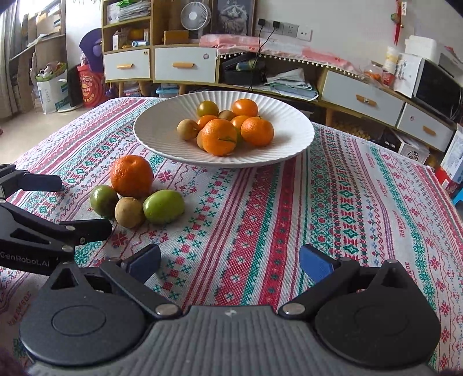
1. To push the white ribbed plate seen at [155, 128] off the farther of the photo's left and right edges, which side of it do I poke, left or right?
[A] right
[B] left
B
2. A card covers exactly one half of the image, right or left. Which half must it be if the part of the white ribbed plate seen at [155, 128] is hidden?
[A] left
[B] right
A
